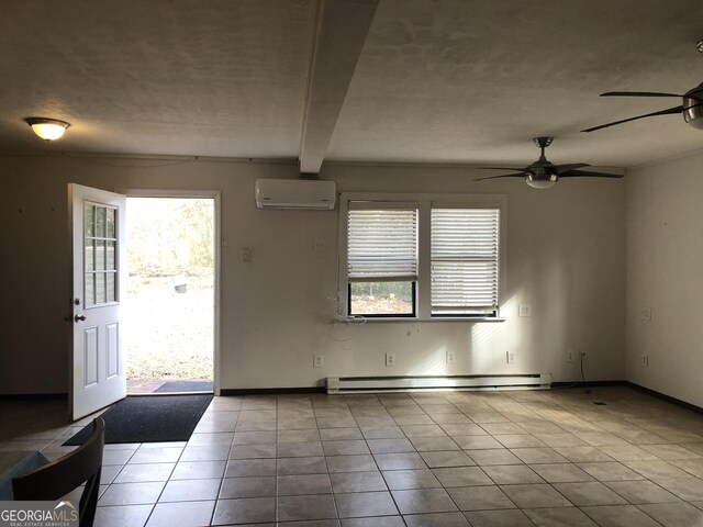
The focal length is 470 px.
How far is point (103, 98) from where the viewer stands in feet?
9.80

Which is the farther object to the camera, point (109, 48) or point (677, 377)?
point (677, 377)

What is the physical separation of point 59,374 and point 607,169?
245 inches

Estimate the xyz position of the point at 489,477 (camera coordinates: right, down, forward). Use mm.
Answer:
(897, 1390, 3041)

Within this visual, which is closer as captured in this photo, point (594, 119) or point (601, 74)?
point (601, 74)

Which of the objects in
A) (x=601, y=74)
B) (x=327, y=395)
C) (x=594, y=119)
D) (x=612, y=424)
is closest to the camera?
(x=601, y=74)

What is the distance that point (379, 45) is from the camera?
7.32 feet

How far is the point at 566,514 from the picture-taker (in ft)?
8.52

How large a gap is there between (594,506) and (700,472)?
3.46 feet

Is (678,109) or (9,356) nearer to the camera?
(678,109)

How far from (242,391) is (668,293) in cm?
449

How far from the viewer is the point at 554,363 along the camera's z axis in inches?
207

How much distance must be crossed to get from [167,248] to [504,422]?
19.0 ft

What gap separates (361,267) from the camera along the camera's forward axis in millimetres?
5062

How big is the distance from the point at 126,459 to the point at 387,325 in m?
2.75

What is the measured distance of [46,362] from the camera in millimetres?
4645

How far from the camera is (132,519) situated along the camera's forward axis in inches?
98.7

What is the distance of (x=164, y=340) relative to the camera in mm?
6980

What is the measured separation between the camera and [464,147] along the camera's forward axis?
4340 millimetres

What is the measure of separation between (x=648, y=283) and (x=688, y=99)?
3.45 m

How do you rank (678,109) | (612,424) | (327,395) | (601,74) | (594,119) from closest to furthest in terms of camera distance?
(678,109)
(601,74)
(594,119)
(612,424)
(327,395)

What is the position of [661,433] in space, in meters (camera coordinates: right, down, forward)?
(2.58, 1.41, 3.88)

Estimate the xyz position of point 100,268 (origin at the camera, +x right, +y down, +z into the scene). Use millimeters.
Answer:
(-2369, 47, 4410)
